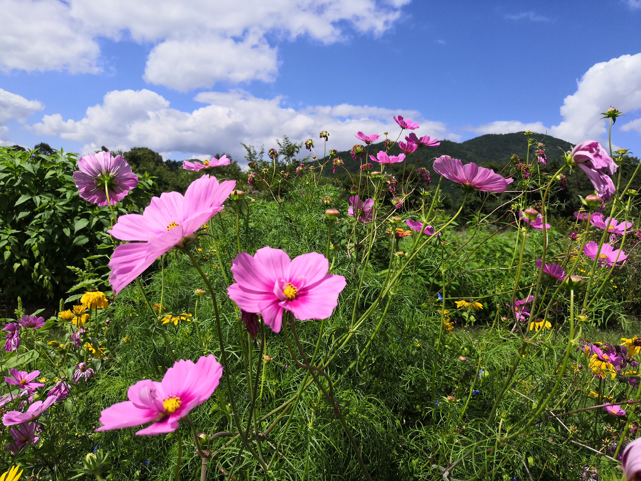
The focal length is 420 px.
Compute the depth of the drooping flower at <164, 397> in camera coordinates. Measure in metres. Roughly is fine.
0.21m.
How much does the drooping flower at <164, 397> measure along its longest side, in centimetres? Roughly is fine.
7cm.
